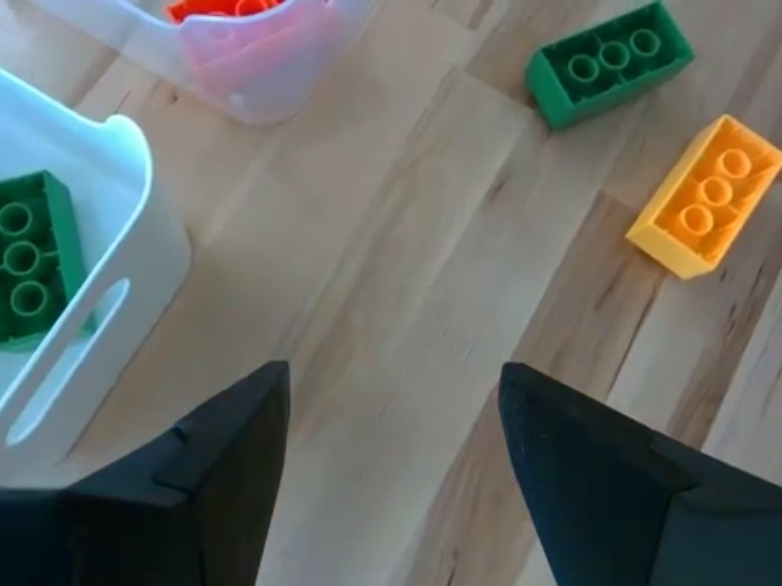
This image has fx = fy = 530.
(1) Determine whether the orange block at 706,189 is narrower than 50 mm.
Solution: yes
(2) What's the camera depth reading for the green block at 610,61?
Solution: about 236 mm
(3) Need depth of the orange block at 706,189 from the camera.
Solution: about 225 mm
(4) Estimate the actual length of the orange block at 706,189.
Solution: about 68 mm
